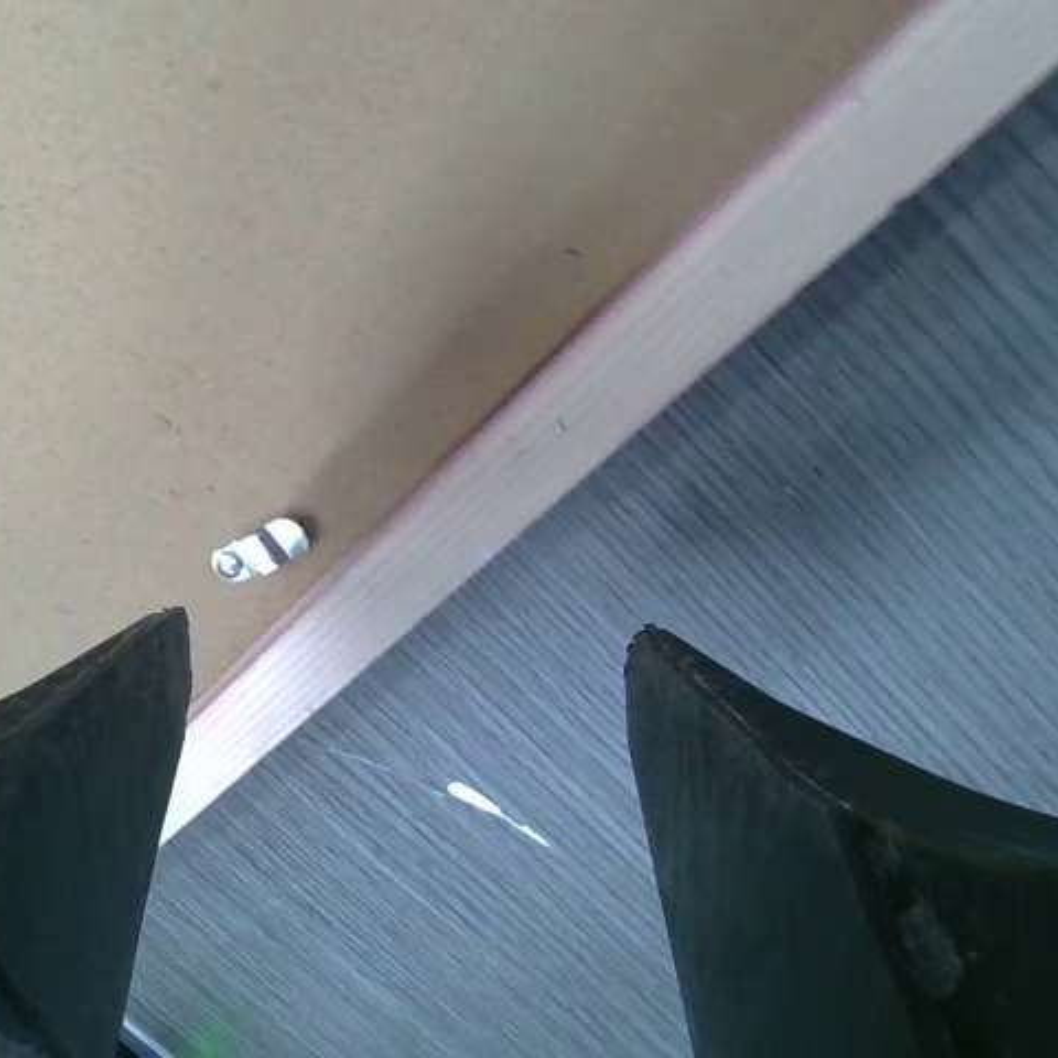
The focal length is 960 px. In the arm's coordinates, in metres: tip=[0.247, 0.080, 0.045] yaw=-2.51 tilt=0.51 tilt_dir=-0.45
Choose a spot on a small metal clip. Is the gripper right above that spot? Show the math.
Small metal clip: at (258, 552)
Spot straight below the gripper: (427, 587)
Gap right in the image ≈ -0.035 m
Gap up in the image ≈ -0.003 m
Image right, in the arm's axes = (cos(yaw), sin(yaw)) = (cos(-2.51), sin(-2.51)) = (-0.807, -0.590)
Image up, in the arm's axes = (-sin(yaw), cos(yaw)) = (0.590, -0.807)
Move = gap right * image right + gap up * image up = -0.035 * (-0.807, -0.590) + (-0.003) * (0.590, -0.807) = (0.026, 0.023) m
Target = tip + move = (0.247, 0.080) + (0.026, 0.023) = (0.273, 0.103) m
Length of the move = sqrt(0.026^2 + 0.023^2) = 0.035 m
Lined up (within 0.02 m)? 0.035 >= 0.02, so no
